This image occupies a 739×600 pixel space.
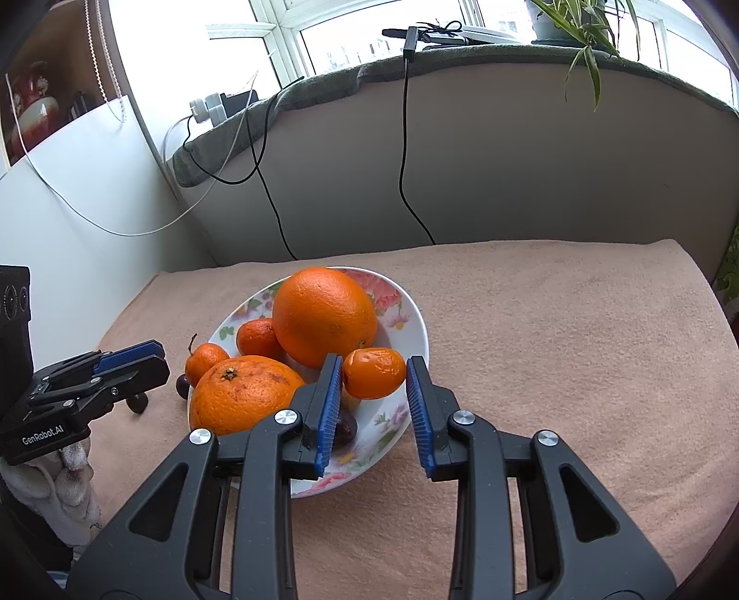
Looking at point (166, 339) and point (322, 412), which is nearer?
point (322, 412)

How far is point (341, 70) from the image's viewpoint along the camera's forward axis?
285 mm

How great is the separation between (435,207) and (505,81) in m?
0.204

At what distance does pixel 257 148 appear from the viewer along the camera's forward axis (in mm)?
377

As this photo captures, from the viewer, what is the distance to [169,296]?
1.229 feet

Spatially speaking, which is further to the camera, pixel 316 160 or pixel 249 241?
pixel 249 241

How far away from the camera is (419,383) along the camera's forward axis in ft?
0.326

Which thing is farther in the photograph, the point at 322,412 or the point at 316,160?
the point at 316,160

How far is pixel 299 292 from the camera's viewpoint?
16.5 cm

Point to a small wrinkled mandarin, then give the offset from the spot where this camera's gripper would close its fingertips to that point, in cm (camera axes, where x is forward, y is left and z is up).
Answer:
(375, 373), offset (-1.7, -0.1, 0.3)

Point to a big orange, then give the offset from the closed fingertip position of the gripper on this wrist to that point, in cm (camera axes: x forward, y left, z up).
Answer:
(324, 316), offset (2.7, 2.7, 2.2)

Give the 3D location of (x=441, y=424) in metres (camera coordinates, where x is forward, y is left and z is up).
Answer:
(0.076, -0.021, -0.039)

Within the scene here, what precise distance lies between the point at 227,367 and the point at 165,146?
1.911 ft

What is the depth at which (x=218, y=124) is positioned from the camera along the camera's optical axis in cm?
39.1

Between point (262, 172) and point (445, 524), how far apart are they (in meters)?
0.480

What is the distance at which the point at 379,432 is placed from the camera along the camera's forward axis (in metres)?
0.132

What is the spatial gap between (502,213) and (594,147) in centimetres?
17.3

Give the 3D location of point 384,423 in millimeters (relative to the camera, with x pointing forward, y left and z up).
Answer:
(135, -7, -68)

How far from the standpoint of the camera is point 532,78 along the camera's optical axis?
226 mm

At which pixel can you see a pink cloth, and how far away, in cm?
[554,323], 17.0 cm

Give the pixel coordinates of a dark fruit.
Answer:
(344, 427)
